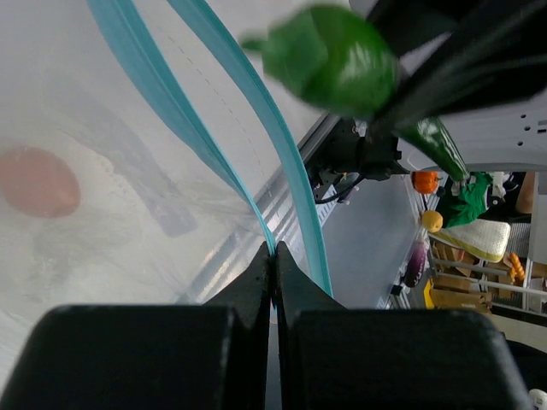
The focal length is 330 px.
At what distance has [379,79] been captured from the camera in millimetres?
119

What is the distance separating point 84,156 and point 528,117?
477mm

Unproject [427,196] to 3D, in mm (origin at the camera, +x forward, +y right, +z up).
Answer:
(1060, 482, 37)

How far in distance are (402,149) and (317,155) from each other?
0.14m

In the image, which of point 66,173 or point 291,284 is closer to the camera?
point 291,284

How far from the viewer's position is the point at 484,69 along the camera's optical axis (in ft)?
0.42

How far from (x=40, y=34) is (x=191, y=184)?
0.637ft

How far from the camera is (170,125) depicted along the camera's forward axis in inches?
14.60

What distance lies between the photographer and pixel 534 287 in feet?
11.64

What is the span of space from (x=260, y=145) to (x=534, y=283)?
4.25m

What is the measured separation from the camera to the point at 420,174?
3.046 ft

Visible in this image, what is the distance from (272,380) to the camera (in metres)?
0.08

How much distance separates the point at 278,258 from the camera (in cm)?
12.1

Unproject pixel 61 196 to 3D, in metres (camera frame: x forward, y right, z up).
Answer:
(0.296, -0.192, 0.010)

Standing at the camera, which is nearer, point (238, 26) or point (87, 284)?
point (87, 284)

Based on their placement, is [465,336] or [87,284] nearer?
[465,336]

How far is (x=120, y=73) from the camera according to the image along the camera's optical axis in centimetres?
32.7
